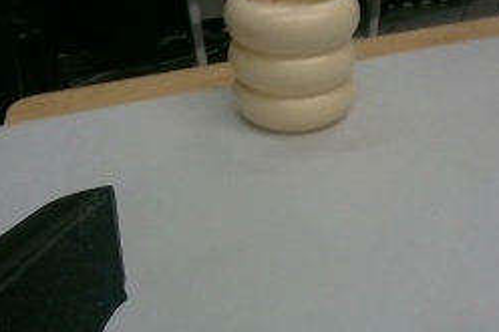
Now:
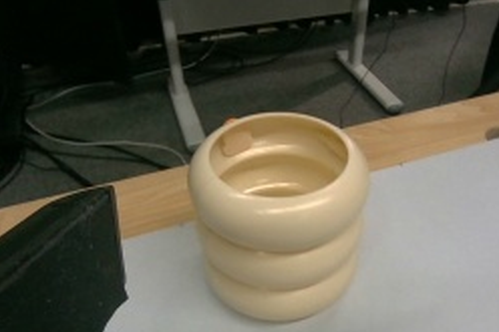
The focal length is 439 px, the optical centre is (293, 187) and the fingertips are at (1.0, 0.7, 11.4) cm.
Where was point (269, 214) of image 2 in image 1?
[283, 22]
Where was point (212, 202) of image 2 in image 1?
[241, 17]
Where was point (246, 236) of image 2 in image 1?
[265, 37]
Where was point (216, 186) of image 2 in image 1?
[244, 5]
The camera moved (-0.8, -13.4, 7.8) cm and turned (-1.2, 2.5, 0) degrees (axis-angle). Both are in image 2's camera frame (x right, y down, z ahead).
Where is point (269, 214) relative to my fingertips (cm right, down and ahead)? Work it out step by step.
In image 1: (283, 22)
Lens distortion: small
Without the rotation = (283, 22) rotated by (1.2, -2.5, 0) degrees = (264, 11)
Parallax in y = 11 − 214 = -203 px
Pixels from centre = 11 − 187 = -176 px
Depth = (focal length × move down − pixels from centre × move ahead) / parallax = (439 × (-13.4) − (-176) × 7.8) / (-203) = (-5882.6 − (-1372.8)) / (-203) = -4509.8 / (-203) = 22.2 cm
Right of the camera = (x − centre x) × depth / focal length = (269 − 293) × 22.2 / 439 = -1.2 cm
Down from the camera = (y − centre y) × depth / focal length = (214 − 187) × 22.2 / 439 = 1.4 cm
Offset = (right, down, depth) − fingertips = (-1.2, 1.4, 22.2) − (1.0, 0.7, 11.4) = (-2.2, 0.7, 10.8) cm
Between the fingers? no
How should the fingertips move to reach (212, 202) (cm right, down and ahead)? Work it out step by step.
In image 1: (241, 17)
Lens distortion: small
Without the rotation = (241, 17) rotated by (1.2, -2.5, 0) degrees = (221, 5)
Parallax in y = 5 − 202 = -197 px
Pixels from centre = 5 − 187 = -182 px
Depth = (focal length × move down − pixels from centre × move ahead) / parallax = (439 × (-13.4) − (-182) × 7.8) / (-197) = (-5882.6 − (-1419.6)) / (-197) = -4463 / (-197) = 22.7 cm
Right of the camera = (x − centre x) × depth / focal length = (212 − 293) × 22.7 / 439 = -4.2 cm
Down from the camera = (y − centre y) × depth / focal length = (202 − 187) × 22.7 / 439 = 0.8 cm
Offset = (right, down, depth) − fingertips = (-4.2, 0.8, 22.7) − (1.0, 0.7, 11.4) = (-5.2, 0.1, 11.3) cm
Between the fingers? no
